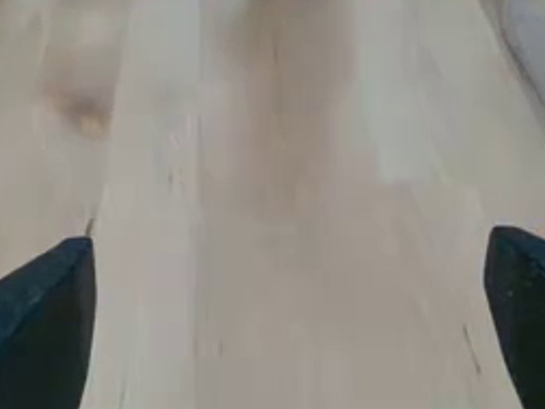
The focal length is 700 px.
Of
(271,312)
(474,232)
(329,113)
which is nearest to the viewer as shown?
(271,312)

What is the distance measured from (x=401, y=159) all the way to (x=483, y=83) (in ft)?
0.290

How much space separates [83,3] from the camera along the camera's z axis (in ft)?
1.461

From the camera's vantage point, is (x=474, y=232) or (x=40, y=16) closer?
(x=474, y=232)

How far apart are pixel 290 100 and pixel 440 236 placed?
0.379ft

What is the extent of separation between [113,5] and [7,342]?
0.411m

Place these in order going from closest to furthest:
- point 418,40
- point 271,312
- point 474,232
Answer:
point 271,312 < point 474,232 < point 418,40

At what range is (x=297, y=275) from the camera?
1.036 ft

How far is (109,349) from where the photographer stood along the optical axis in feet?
0.927

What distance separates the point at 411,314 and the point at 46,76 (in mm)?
240

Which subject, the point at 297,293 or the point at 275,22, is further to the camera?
the point at 275,22

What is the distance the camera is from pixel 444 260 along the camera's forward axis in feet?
1.080

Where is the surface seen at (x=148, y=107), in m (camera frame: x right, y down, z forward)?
(-0.070, -0.054, 0.383)

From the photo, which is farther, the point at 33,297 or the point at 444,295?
the point at 444,295

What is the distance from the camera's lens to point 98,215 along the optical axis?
32.8 centimetres

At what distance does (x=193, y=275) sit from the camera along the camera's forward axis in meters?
0.311

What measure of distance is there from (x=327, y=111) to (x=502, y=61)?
0.124 meters

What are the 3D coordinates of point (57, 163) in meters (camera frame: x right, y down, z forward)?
(-0.110, -0.021, 0.348)

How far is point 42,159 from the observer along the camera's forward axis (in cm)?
35.0

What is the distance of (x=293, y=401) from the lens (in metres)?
0.277

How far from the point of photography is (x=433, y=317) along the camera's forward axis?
0.308 metres

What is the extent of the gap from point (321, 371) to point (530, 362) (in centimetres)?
19.4

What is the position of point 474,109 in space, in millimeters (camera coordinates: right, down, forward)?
(113, -55, 404)
